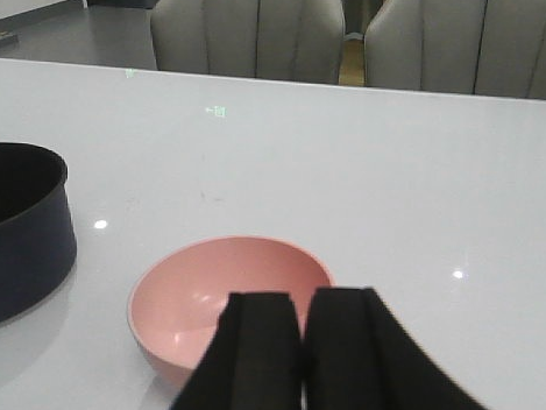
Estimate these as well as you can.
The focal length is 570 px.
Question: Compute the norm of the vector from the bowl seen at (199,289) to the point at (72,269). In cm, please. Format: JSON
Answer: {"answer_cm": 14.1}

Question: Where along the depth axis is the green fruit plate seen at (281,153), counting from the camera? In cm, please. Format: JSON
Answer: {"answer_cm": null}

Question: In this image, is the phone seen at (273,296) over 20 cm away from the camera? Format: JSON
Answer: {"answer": null}

